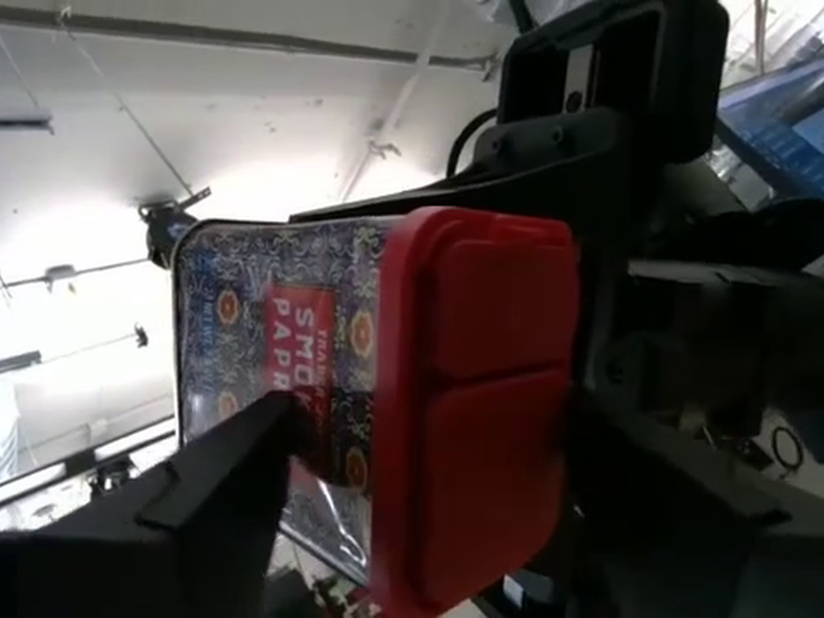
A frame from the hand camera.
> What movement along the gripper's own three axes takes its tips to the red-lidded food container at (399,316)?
Left by 0.7 centimetres, up by 2.8 centimetres, back by 2.2 centimetres.
